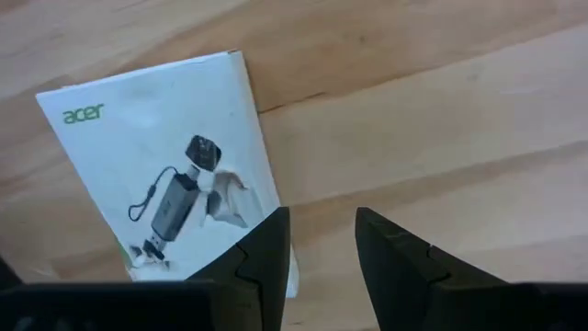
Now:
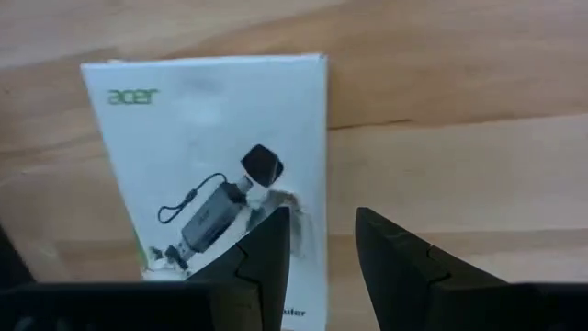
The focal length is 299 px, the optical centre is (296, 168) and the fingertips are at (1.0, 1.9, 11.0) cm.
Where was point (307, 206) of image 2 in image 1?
[248, 181]
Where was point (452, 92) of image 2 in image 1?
[352, 61]
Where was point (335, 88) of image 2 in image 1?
[254, 77]
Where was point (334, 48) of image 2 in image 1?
[244, 42]
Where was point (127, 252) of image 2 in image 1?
[112, 256]
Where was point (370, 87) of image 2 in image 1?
[283, 71]
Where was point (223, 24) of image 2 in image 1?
[151, 38]
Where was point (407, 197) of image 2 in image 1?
[341, 159]
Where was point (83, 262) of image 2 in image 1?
[77, 274]
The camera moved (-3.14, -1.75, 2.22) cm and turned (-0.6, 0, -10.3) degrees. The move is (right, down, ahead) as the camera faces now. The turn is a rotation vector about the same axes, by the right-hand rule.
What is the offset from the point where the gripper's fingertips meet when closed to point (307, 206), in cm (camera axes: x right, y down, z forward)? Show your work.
In image 1: (248, 181)
Lens distortion: small
Corrected for the turn = (248, 181) rotated by (0.6, 0, 10.3) degrees = (247, 169)
Parallax in x = 247 − 307 = -60 px
Pixels from centre = 247 − 296 = -49 px
Depth = (focal length × move right − pixels from centre × move ahead) / parallax = (299 × (-3.14) − (-49) × 2.22) / (-60) = (-938.86 − (-108.78)) / (-60) = -830.08 / (-60) = 13.8 cm
Right of the camera = (x − centre x) × depth / focal length = (307 − 296) × 13.8 / 299 = 0.5 cm
Down from the camera = (y − centre y) × depth / focal length = (206 − 168) × 13.8 / 299 = 1.8 cm
Offset = (right, down, depth) − fingertips = (0.5, 1.8, 13.8) − (1.0, 1.9, 11.0) = (-0.5, -0.1, 2.8) cm
Between the fingers? no
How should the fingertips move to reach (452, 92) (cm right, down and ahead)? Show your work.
In image 1: (352, 61)
Lens distortion: small
Corrected for the turn = (352, 61) rotated by (0.6, 0, 10.3) degrees = (371, 69)
Parallax in x = 371 − 452 = -81 px
Pixels from centre = 371 − 296 = 75 px
Depth = (focal length × move right − pixels from centre × move ahead) / parallax = (299 × (-3.14) − 75 × 2.22) / (-81) = (-938.86 − 166.5) / (-81) = -1105.36 / (-81) = 13.6 cm
Right of the camera = (x − centre x) × depth / focal length = (452 − 296) × 13.6 / 299 = 7.1 cm
Down from the camera = (y − centre y) × depth / focal length = (92 − 168) × 13.6 / 299 = -3.5 cm
Offset = (right, down, depth) − fingertips = (7.1, -3.5, 13.6) − (1.0, 1.9, 11.0) = (6.1, -5.4, 2.6) cm
Between the fingers? no
